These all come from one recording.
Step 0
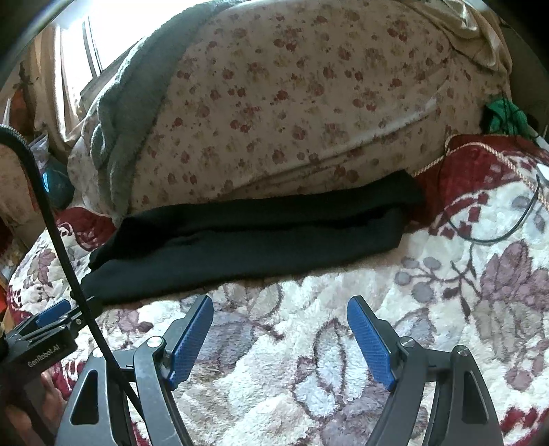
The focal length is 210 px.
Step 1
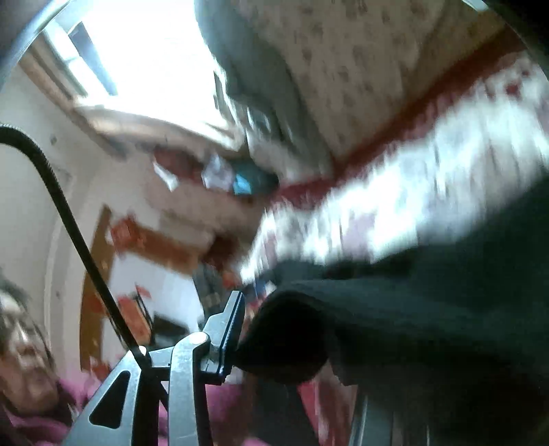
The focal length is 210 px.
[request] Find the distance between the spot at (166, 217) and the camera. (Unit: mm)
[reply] 2052 mm.
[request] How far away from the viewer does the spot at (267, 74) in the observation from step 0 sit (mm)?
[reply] 346 mm.
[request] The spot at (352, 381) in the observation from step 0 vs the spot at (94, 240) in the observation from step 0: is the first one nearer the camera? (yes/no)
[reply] Yes.
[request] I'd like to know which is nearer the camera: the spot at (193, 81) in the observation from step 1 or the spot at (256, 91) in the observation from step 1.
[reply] The spot at (256, 91) in the observation from step 1.
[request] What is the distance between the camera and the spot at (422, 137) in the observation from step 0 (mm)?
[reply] 296 mm.
